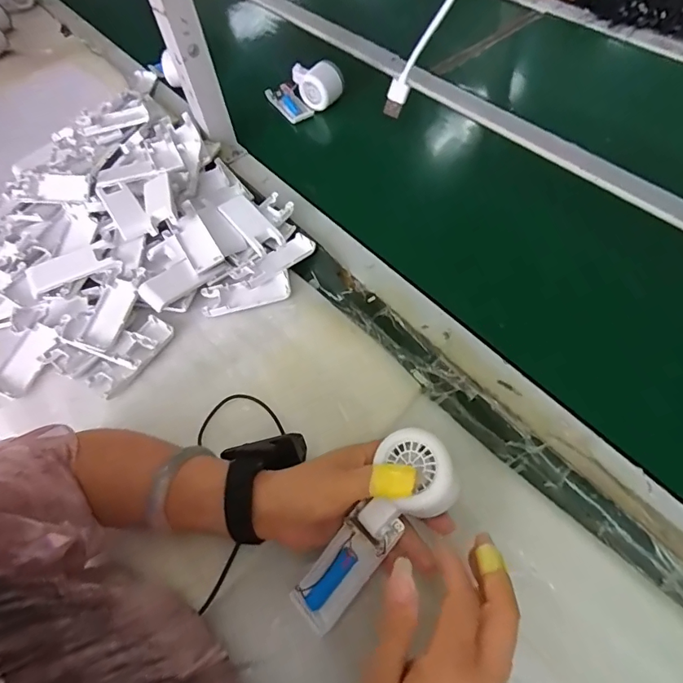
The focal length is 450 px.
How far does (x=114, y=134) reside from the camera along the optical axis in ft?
2.18

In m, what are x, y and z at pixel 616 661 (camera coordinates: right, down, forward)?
(0.203, 0.236, 0.334)

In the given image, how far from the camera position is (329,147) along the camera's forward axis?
0.84 meters

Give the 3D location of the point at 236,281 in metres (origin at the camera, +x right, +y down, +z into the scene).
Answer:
(-0.126, -0.072, 0.547)

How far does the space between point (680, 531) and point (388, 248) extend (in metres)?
0.64

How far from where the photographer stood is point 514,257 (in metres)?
0.80

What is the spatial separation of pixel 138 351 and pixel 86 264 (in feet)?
0.42

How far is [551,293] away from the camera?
0.80 meters

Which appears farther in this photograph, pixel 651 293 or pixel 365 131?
pixel 365 131

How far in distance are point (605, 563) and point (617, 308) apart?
1.719ft

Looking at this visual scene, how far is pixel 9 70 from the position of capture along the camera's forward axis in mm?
906

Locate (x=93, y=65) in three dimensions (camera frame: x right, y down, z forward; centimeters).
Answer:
(-48.1, -53.4, 87.6)

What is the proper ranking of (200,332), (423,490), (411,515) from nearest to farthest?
(423,490)
(411,515)
(200,332)

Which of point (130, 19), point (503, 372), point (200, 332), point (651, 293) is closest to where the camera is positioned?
point (503, 372)

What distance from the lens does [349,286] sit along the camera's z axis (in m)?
0.54

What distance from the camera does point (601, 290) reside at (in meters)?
0.77

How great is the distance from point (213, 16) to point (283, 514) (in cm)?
118.9

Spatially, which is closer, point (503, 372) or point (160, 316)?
point (503, 372)

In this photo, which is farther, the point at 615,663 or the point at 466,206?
the point at 466,206

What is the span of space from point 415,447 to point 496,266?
58.3cm

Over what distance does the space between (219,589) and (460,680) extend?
0.21m

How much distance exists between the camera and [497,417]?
445mm

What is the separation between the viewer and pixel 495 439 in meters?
0.43
